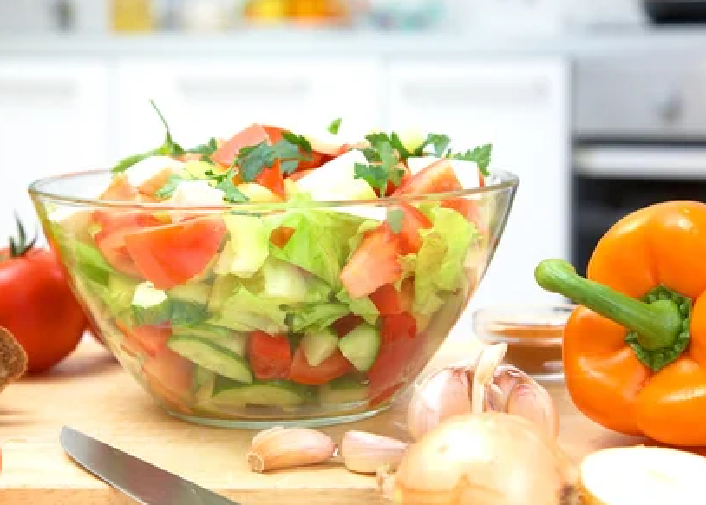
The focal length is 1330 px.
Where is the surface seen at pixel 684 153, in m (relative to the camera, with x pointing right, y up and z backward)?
(0.73, 0.22, -2.92)

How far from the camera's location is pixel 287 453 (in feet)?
2.69

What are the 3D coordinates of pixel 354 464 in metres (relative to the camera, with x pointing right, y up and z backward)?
(0.00, -0.13, -0.81)

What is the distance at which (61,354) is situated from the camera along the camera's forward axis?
1.11 metres

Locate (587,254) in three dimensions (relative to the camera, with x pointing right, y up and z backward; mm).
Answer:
(539, -4, -3065)

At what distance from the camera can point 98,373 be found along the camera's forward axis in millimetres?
1110

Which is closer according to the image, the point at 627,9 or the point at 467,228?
the point at 467,228

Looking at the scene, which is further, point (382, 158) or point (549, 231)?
point (549, 231)

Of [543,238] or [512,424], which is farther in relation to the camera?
[543,238]

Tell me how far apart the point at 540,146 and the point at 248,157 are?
219cm

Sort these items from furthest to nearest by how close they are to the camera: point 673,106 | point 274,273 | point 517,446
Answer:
point 673,106, point 274,273, point 517,446

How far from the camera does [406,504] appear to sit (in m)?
0.65

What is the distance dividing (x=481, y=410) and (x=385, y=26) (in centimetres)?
300

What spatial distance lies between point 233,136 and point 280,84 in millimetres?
2184

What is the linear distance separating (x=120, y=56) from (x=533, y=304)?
2.27m

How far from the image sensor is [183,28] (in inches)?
156

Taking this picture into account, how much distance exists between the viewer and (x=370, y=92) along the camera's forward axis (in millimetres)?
3118

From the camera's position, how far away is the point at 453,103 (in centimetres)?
308

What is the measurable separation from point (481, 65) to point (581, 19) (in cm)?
87

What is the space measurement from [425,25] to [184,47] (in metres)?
0.83

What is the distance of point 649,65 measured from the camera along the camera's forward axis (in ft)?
9.71

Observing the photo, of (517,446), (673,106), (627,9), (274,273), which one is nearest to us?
(517,446)

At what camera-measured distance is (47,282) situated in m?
1.12
